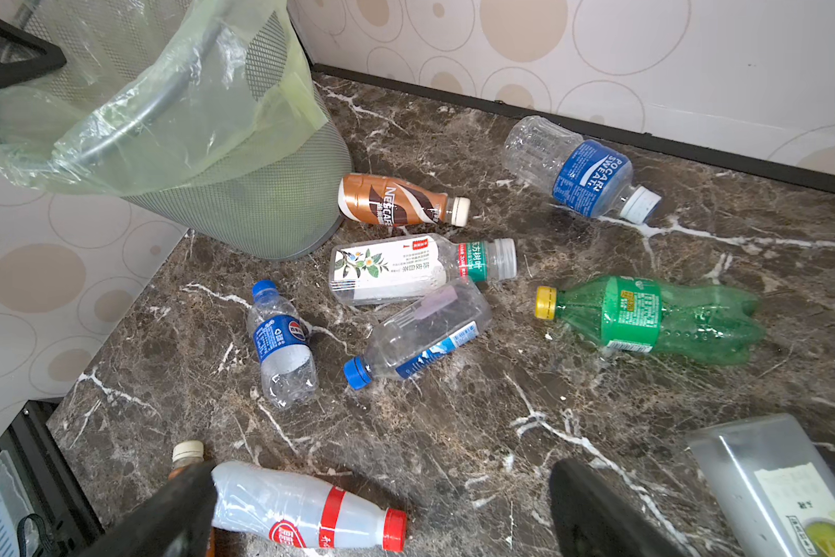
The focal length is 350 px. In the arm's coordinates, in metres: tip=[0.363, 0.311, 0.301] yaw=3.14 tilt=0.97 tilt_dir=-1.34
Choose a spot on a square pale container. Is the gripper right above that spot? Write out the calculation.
Square pale container: at (791, 513)
Spot straight below the gripper: (473, 470)
Error right in the picture ≈ 0.204 m
Error up in the picture ≈ -0.025 m
Picture right, in the arm's axes = (cos(yaw), sin(yaw)) = (cos(3.14), sin(3.14)) = (-1.000, 0.002)
Picture up, in the arm's axes = (-sin(yaw), cos(yaw)) = (-0.002, -1.000)
Move = error right × picture right + error up × picture up = 0.204 × (-1.000, 0.002) + (-0.025) × (-0.002, -1.000) = (-0.204, 0.025) m
Target = tip + move = (0.363, 0.311) + (-0.204, 0.025) = (0.159, 0.336) m
Distance to move = √((-0.204)² + 0.025²) = 0.206 m
Lined up (within 0.02 m)? 0.206 ≥ 0.02, so no
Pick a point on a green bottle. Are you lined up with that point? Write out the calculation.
Green bottle: at (652, 316)
Spot straight below the gripper: (473, 470)
Error right in the picture ≈ 0.162 m
Error up in the picture ≈ 0.104 m
Picture right, in the arm's axes = (cos(yaw), sin(yaw)) = (cos(3.14), sin(3.14)) = (-1.000, 0.002)
Picture up, in the arm's axes = (-sin(yaw), cos(yaw)) = (-0.002, -1.000)
Move = error right × picture right + error up × picture up = 0.162 × (-1.000, 0.002) + 0.104 × (-0.002, -1.000) = (-0.162, -0.104) m
Target = tip + move = (0.363, 0.311) + (-0.162, -0.104) = (0.201, 0.207) m
Distance to move = √((-0.162)² + (-0.104)²) = 0.193 m
Lined up (within 0.02 m)? 0.193 ≥ 0.02, so no
